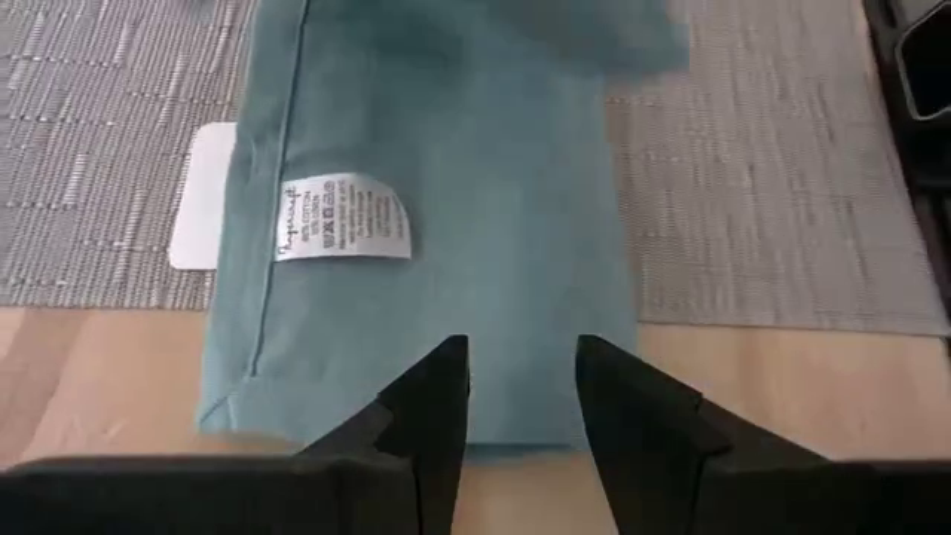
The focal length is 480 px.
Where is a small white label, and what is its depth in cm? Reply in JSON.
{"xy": [342, 217], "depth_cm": 14.3}
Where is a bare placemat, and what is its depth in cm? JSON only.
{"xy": [770, 222], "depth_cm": 17.3}
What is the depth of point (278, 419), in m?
0.123
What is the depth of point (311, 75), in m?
0.160
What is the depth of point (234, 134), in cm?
16.1
